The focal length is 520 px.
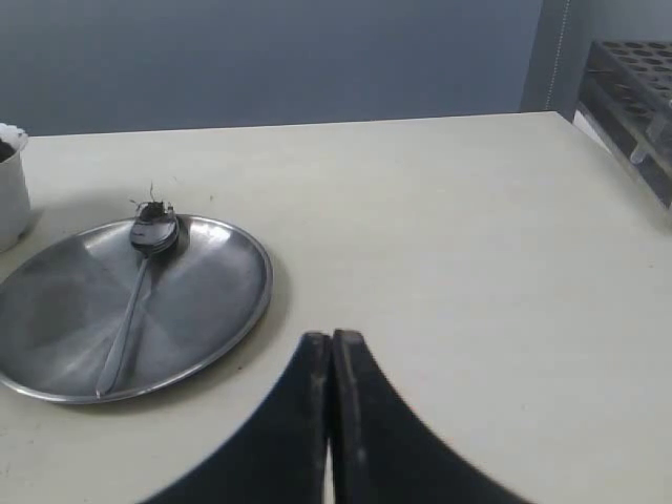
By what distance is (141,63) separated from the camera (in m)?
0.828

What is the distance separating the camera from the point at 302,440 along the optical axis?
0.242 ft

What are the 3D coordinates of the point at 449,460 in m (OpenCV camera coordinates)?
(0.015, 0.030, 0.069)

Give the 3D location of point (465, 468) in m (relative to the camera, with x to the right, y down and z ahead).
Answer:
(0.017, 0.031, 0.067)

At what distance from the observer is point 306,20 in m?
0.830

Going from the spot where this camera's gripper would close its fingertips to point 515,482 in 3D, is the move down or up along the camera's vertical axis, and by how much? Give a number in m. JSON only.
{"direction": "down", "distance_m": 0.103}

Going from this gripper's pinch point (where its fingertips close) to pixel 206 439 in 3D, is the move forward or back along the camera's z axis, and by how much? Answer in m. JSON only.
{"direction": "forward", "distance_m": 0.184}

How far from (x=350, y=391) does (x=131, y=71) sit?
2.823 ft

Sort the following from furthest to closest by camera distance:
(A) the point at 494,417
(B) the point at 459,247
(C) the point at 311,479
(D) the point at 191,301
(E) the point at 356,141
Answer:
(E) the point at 356,141
(B) the point at 459,247
(D) the point at 191,301
(A) the point at 494,417
(C) the point at 311,479

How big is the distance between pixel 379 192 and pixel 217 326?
0.233m

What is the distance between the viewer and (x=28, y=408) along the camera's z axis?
0.323m

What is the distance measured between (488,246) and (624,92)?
0.255 m

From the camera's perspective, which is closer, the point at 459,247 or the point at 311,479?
the point at 311,479

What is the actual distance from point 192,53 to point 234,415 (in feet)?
2.196

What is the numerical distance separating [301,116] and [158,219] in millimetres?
524

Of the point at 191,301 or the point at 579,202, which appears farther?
the point at 579,202

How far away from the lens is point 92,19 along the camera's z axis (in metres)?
0.783

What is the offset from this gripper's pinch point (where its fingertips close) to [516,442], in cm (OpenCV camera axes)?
(10.5, 8.9, 17.9)

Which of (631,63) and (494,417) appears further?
(631,63)

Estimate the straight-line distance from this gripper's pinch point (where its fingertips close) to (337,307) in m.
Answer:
0.275

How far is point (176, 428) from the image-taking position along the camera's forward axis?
311mm

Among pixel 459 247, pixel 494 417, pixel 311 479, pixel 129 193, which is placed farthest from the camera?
pixel 129 193

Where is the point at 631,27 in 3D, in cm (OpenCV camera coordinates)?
(45.2, -30.9, 79.5)

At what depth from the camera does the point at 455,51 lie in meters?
0.903

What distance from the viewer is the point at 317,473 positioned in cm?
6.6

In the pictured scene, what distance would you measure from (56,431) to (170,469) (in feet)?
0.257

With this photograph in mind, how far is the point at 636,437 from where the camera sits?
0.989 ft
